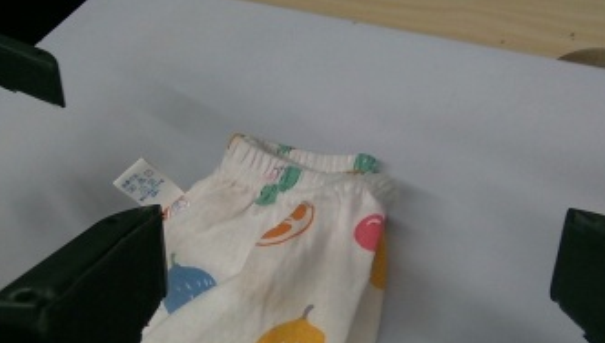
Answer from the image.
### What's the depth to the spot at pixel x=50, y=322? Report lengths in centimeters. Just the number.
5.3

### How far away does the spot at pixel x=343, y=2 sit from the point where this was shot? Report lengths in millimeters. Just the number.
340

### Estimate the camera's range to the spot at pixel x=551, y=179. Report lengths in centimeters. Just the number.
16.0

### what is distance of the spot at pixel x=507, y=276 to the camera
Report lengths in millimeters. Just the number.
146

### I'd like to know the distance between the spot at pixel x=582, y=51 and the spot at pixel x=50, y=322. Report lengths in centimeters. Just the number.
26.8

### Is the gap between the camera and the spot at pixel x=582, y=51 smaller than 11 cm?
No

